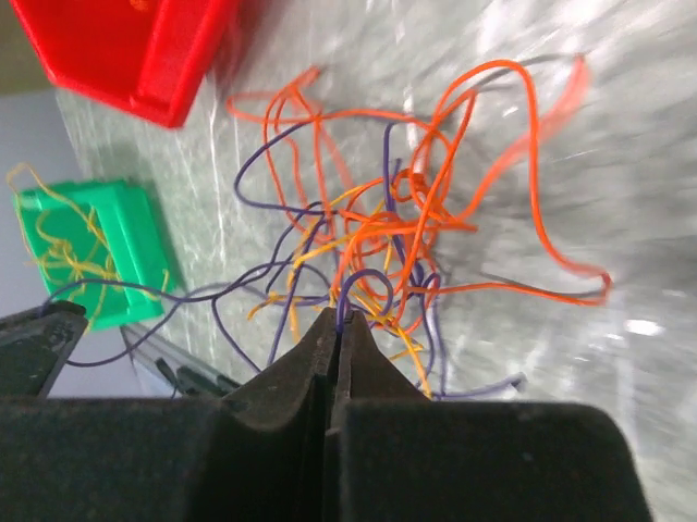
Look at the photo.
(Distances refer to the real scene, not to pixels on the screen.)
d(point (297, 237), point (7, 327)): 14.2 cm
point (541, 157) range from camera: 15.2 cm
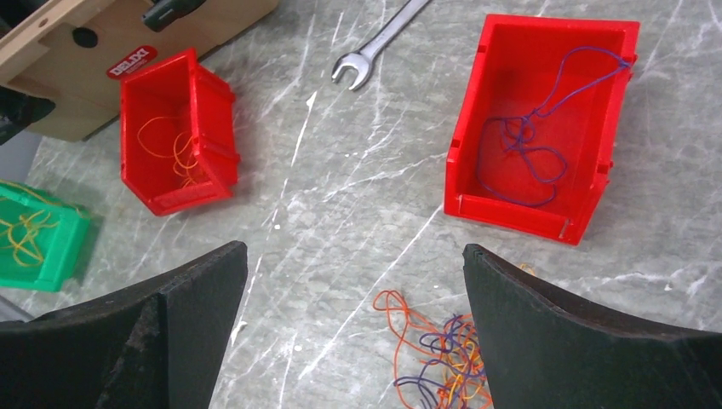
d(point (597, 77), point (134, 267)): 61.3 cm
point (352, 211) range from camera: 42.3 cm
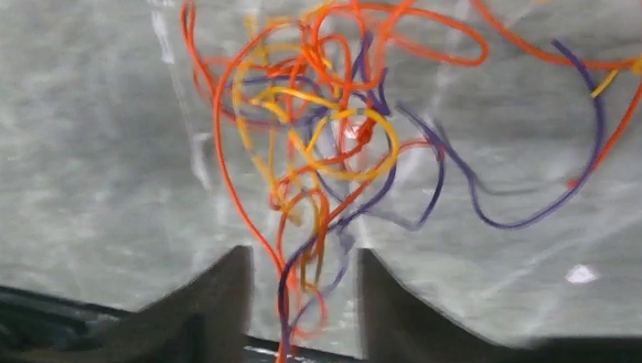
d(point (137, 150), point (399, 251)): 14.6 cm
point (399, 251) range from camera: 21.7 cm
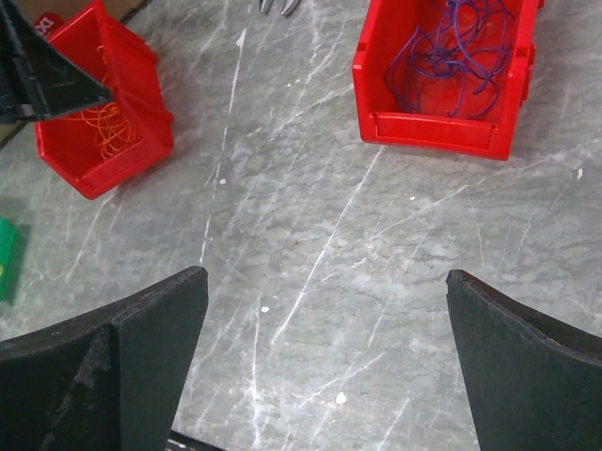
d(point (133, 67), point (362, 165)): 28.1 cm
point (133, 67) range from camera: 46.1 cm
